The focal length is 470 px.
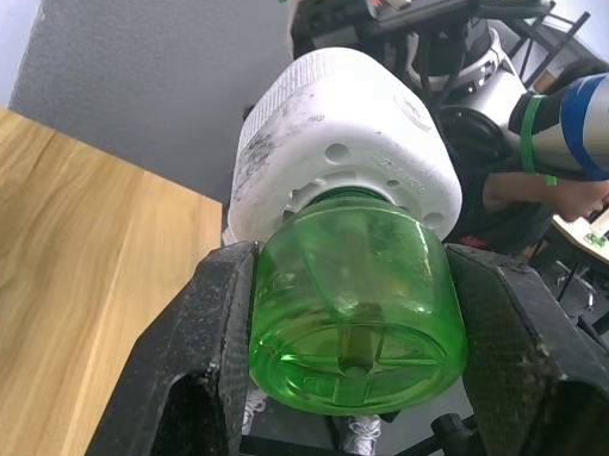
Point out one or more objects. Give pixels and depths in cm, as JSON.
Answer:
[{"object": "green bottle", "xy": [354, 318], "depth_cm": 8.0}]

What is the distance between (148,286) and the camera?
34.0 cm

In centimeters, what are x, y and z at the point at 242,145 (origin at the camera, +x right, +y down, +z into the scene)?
(-1.6, -2.1, 12.1)

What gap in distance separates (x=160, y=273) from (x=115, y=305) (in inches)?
2.08

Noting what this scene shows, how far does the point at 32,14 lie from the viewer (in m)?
0.518

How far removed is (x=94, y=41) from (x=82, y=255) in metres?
0.351

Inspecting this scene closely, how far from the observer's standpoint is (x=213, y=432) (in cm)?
6.6

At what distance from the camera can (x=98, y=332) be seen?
0.285 meters

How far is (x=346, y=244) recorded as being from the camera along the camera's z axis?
0.292 ft

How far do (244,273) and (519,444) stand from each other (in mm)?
53

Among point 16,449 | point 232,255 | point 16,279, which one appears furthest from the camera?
point 16,279

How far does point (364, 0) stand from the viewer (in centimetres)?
18.8

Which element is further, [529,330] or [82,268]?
[82,268]

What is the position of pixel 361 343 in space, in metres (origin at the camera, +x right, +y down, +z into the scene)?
(0.011, 0.021, 0.086)

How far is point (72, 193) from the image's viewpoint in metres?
0.367

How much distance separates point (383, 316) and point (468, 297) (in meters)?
0.018

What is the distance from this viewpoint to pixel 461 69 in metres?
0.292

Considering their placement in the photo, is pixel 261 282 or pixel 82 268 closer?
pixel 261 282
